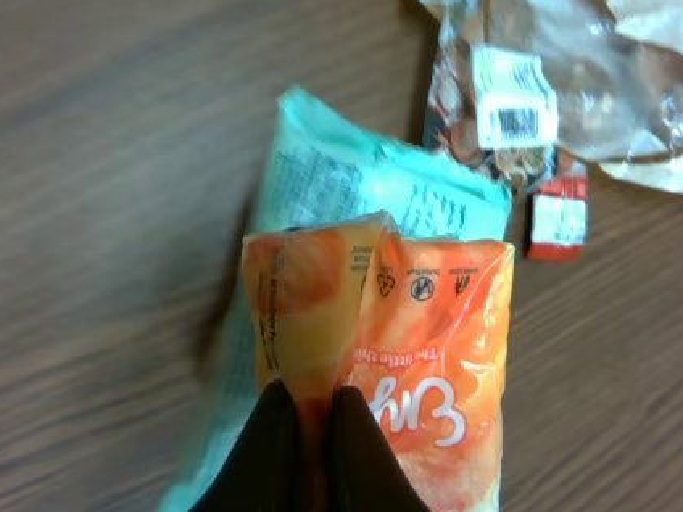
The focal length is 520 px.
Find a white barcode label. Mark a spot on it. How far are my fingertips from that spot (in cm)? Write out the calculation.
Where the fingertips would meet: pixel (319, 413), depth ≈ 9.5 cm
White barcode label: pixel (516, 102), depth ≈ 24.6 cm
Forward = object depth − fingertip depth = 24.6 − 9.5 = 15.1 cm
Right of the fingertips ≈ 9.2 cm
Down from the fingertips ≈ -9.1 cm
Distance = √(forward² + right² + down²) = √(15.1² + 9.2² + (-9.1)²) = 19.9 cm
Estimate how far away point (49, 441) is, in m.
0.220
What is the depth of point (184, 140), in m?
0.244
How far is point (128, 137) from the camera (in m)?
0.238
